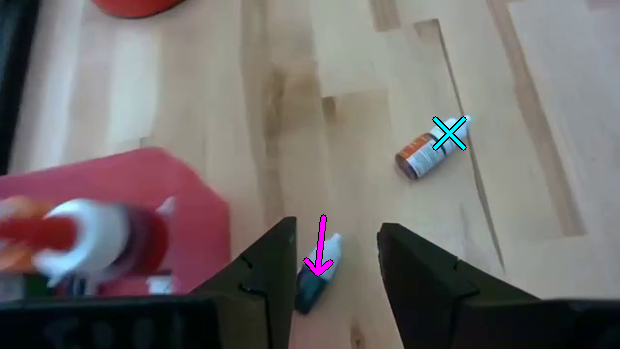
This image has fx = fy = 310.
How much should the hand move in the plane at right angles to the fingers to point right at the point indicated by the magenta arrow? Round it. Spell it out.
left one centimetre, down six centimetres
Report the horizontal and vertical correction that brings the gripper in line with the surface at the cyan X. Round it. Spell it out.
right seven centimetres, up two centimetres
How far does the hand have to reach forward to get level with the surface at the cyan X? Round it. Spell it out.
eight centimetres
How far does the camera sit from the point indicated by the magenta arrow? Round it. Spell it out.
eighteen centimetres
